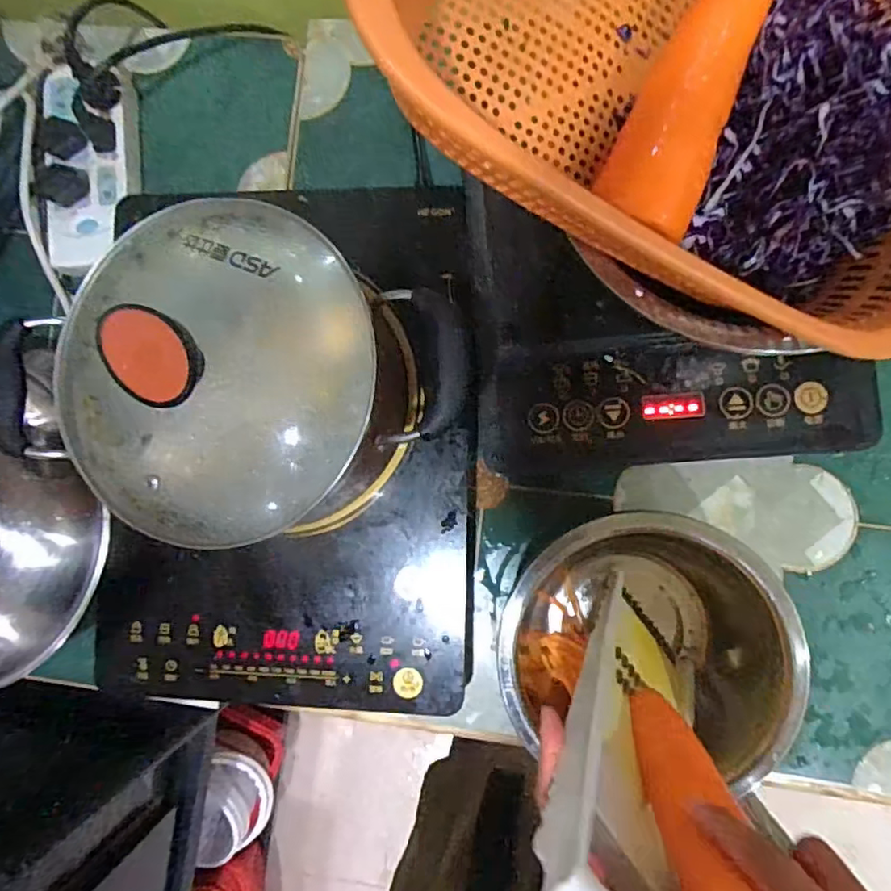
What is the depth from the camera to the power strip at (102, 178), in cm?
50.5
